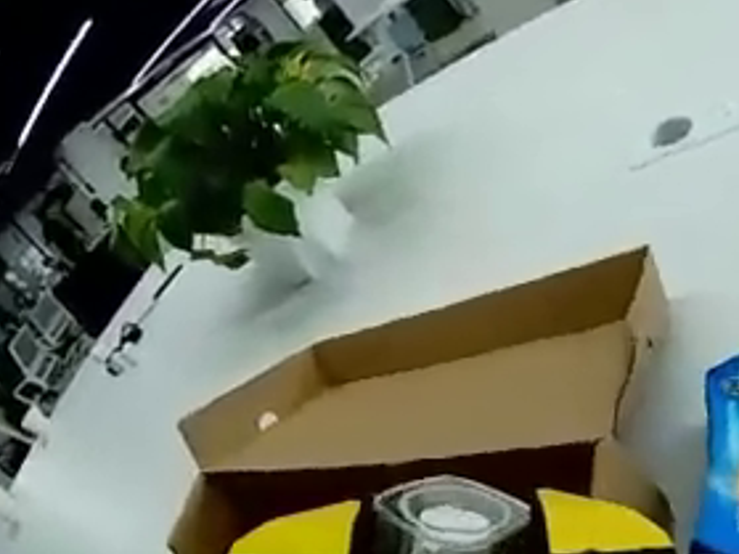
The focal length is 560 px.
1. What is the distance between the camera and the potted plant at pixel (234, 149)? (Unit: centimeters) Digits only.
59.7
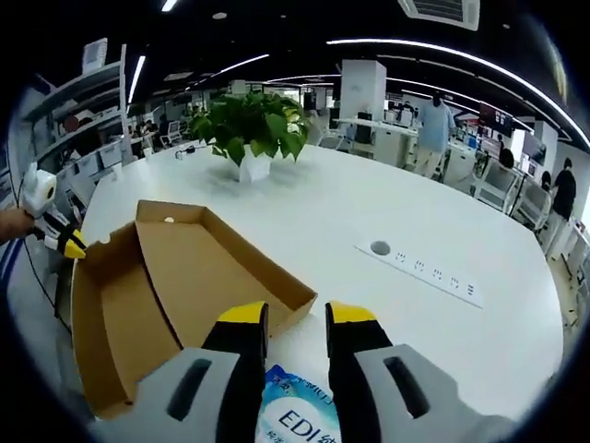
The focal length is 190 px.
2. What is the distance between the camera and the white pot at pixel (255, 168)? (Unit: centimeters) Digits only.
58.8
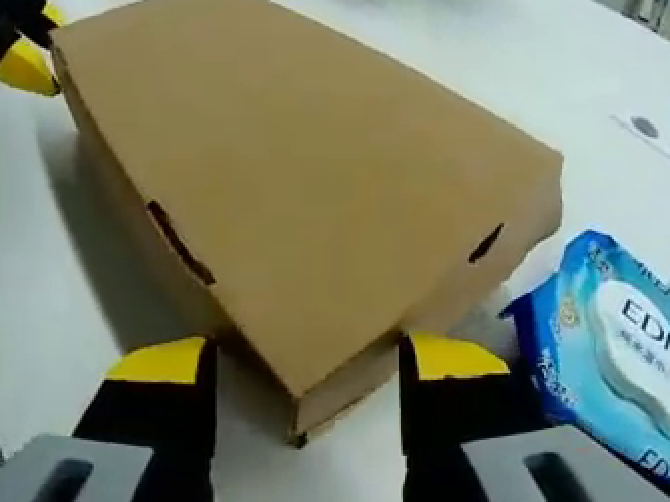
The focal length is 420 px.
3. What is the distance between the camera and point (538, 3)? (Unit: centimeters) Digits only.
62.6
